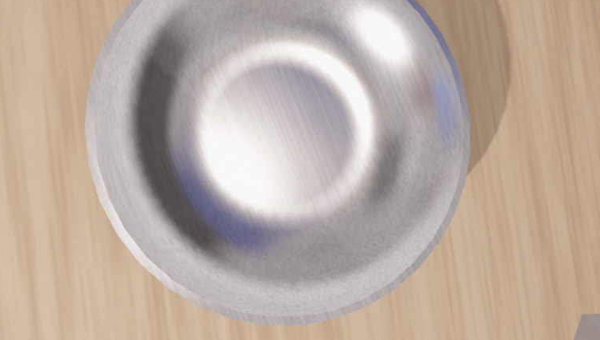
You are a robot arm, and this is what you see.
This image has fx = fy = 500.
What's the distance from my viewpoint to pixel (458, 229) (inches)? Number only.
9.2
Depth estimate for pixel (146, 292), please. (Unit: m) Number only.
0.202
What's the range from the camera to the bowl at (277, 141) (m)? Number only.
0.213
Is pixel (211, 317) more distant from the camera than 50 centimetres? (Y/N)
N
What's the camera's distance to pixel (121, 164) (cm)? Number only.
18.3
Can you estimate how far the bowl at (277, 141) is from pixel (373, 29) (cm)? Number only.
6.2
